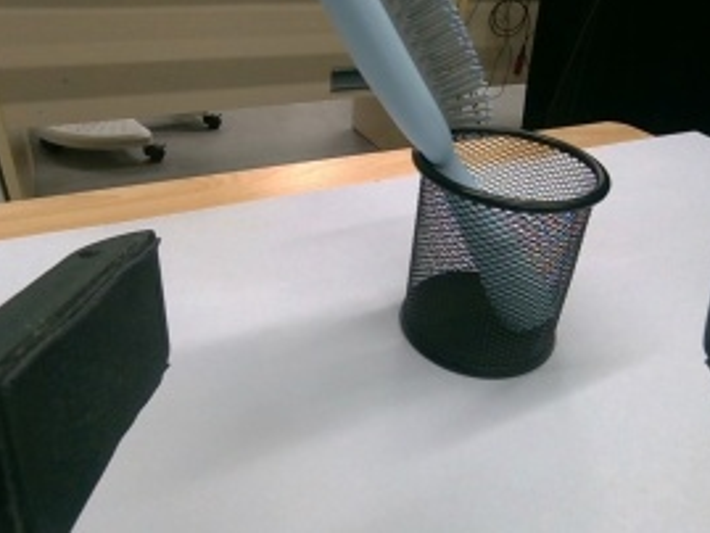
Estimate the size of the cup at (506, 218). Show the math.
Actual size: about 12.3 cm
Opposite edges: (492, 375), (515, 130)
Size in the image = sqrt((515 - 492)^2 + (375 - 130)^2) = 246 px
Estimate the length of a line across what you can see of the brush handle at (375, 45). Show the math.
Actual size: about 1.8 cm
Opposite edges: (354, 57), (396, 35)
Size in the image = sqrt((396 - 354)^2 + (57 - 35)^2) = 47 px
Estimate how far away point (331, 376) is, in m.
0.270
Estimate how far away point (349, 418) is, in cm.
24.9
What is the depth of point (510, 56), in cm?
175.6
